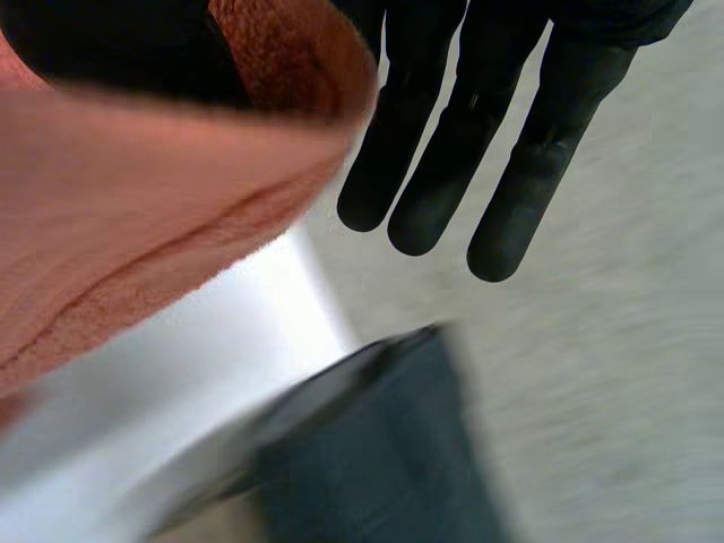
The depth at the surface at (x=472, y=384) is 597mm.
Between the surface at (x=698, y=43) and the surface at (x=161, y=428), the object deeper in the scene is the surface at (x=698, y=43).
The surface at (x=282, y=246) lies at roughly 558mm from the camera.
